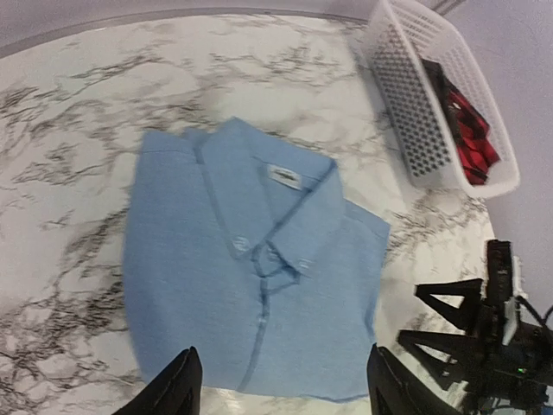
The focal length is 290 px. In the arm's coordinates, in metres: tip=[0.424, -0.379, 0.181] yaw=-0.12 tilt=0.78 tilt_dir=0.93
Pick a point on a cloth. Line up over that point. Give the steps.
Cloth: at (252, 265)
Spot straight below the gripper: (208, 318)
Offset right in the image ≈ 0.037 m
Offset up in the image ≈ 0.043 m
Image right, in the arm's axes = (cos(yaw), sin(yaw)) = (cos(-0.12), sin(-0.12)) = (0.993, -0.120)
Image up, in the arm's axes = (-sin(yaw), cos(yaw)) = (0.120, 0.993)
Move = offset right × image right + offset up × image up = 0.037 × (0.993, -0.120) + 0.043 × (0.120, 0.993) = (0.042, 0.038) m
Target = tip + move = (0.424, -0.379) + (0.042, 0.038) = (0.466, -0.341) m
Length of the move = √(0.042² + 0.038²) = 0.057 m
Lined up before the move (within 0.02 m)? 0.057 ≥ 0.02, so no
